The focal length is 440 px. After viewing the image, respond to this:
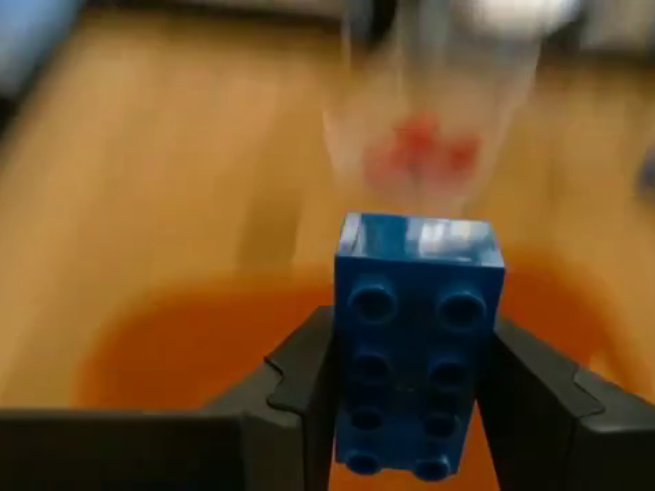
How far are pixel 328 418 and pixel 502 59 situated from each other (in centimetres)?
45.7

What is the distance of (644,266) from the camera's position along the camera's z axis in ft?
1.243

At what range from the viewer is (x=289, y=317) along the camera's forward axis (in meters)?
0.319

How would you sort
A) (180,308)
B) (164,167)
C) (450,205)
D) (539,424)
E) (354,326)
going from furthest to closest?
(164,167)
(450,205)
(180,308)
(354,326)
(539,424)

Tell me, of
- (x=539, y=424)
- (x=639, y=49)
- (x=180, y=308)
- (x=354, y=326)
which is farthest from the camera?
(x=639, y=49)

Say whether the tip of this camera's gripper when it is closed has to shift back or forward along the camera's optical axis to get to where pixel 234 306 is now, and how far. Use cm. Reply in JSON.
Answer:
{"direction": "forward", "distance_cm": 19.4}

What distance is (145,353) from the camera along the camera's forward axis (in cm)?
26.6

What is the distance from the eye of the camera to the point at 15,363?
345 mm

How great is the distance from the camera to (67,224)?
403 millimetres

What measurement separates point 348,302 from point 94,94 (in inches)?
19.63

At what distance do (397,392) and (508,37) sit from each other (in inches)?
17.93

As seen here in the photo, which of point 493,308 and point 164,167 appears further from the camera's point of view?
point 164,167

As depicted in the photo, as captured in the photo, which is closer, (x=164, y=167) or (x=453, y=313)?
(x=453, y=313)

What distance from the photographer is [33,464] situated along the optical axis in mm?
38

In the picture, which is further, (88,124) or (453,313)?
(88,124)

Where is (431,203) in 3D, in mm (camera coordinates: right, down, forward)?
(90, -35, 371)

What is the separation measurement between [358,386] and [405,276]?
0.028 metres

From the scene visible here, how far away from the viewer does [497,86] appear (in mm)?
442

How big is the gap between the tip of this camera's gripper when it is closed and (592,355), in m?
0.209

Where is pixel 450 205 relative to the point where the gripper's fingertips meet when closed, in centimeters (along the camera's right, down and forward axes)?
(8.6, -5.4, 26.1)

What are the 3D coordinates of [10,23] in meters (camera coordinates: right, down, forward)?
(-0.366, -0.257, 0.543)

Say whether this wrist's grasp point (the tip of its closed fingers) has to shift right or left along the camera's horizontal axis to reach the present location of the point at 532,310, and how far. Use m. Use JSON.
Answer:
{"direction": "right", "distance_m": 0.116}

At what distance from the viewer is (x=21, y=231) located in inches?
15.67

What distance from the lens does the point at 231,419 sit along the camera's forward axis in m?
0.037

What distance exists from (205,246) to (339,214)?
0.121 meters

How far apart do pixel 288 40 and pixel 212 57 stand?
0.092m

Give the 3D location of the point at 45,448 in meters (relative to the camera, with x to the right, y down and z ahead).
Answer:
(-0.023, 0.017, 0.037)
